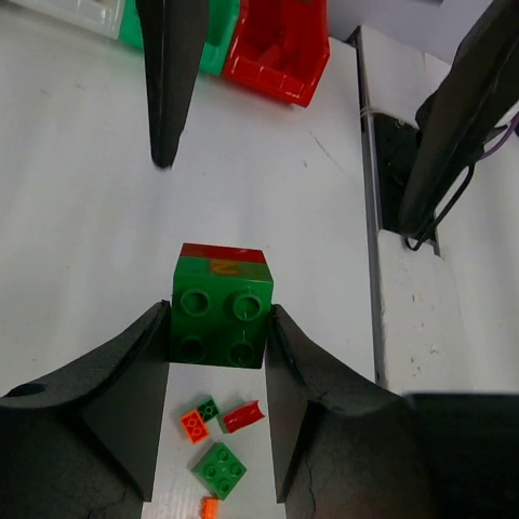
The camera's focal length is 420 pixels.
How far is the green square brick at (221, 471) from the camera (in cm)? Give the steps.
Real size ≈ 3.4 cm
Edges: (204, 455), (235, 484)
Apparent size = √((235 - 204)² + (484 - 455)²) = 42 px
Distance = focal length · real size / apparent size = 420 · 3.4 / 42 = 34.0 cm
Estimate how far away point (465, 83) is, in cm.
12.5
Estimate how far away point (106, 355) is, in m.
0.096
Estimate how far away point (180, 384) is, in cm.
37.7
